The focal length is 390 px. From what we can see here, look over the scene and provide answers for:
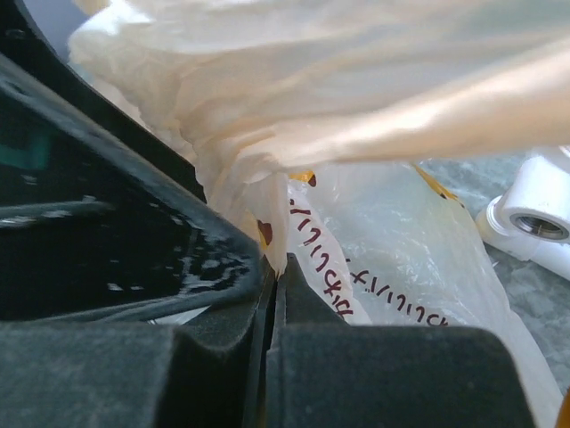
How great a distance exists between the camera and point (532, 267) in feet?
1.05

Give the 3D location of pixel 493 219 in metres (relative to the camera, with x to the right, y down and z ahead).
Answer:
(0.159, 0.004, 0.289)

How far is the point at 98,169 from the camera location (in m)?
0.07

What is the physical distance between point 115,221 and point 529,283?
13.58 inches

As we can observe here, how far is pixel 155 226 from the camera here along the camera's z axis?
0.08 m

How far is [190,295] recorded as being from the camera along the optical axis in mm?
84

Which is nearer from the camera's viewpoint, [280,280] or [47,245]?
[47,245]

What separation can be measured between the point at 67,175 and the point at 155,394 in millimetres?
52

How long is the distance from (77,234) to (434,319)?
0.19 m

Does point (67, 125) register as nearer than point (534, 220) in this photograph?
Yes

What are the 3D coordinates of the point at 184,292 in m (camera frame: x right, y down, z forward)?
(-0.022, 0.017, 0.084)

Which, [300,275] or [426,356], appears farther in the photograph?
[300,275]

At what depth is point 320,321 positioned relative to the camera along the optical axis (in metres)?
0.08

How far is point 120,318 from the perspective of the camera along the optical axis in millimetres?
77

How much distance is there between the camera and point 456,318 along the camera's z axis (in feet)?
0.70

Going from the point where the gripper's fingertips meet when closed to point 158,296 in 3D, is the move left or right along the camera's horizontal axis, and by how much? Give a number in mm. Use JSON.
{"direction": "left", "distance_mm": 25}

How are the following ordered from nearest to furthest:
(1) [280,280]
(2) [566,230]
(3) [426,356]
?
(3) [426,356] < (1) [280,280] < (2) [566,230]

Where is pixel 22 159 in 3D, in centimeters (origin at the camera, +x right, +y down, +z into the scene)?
(-4.4, -0.9, 6.5)

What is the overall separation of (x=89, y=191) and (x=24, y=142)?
0.01 meters

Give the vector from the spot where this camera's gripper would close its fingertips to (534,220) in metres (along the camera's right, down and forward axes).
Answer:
(0.133, -0.014, 0.049)

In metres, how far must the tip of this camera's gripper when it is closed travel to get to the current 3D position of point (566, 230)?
0.14

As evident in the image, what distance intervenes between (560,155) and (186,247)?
0.602 feet

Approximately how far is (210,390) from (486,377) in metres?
0.03

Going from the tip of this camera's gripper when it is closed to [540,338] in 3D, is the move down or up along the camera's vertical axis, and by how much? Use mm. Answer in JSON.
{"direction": "down", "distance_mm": 82}

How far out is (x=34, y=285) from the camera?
7.1cm

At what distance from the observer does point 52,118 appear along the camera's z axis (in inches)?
2.55

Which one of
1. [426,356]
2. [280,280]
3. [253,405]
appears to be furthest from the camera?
[280,280]
